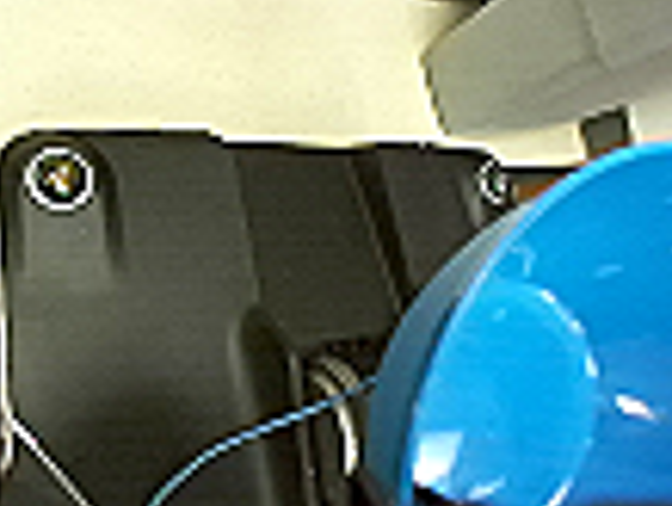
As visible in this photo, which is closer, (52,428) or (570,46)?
(52,428)

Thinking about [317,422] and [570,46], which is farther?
[570,46]

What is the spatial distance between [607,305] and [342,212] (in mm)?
469

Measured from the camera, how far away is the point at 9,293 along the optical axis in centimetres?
42.0

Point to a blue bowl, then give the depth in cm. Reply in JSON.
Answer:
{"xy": [638, 348], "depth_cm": 21.3}

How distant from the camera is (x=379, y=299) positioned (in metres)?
0.642

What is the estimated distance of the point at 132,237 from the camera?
48.3cm

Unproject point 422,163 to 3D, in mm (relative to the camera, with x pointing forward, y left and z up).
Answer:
(715, -106, 112)

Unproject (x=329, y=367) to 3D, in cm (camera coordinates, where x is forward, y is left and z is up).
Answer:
(46.5, 0.6, -9.4)

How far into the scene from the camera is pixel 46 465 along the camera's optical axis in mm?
397

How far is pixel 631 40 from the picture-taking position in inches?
33.28

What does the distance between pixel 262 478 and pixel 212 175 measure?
282 millimetres

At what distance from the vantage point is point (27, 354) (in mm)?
414

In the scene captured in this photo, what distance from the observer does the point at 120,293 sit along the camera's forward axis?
463 mm

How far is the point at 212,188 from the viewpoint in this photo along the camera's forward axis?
1.760ft

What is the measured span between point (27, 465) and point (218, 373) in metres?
0.161

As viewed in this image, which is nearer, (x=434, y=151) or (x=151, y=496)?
(x=151, y=496)

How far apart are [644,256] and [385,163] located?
1.652 feet
